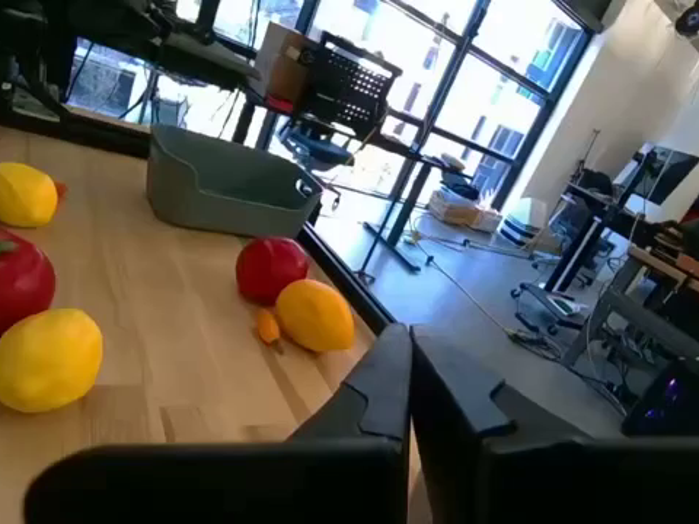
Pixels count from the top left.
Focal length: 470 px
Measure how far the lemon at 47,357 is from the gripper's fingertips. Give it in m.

0.224 m

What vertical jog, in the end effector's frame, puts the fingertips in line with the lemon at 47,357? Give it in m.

0.074 m down

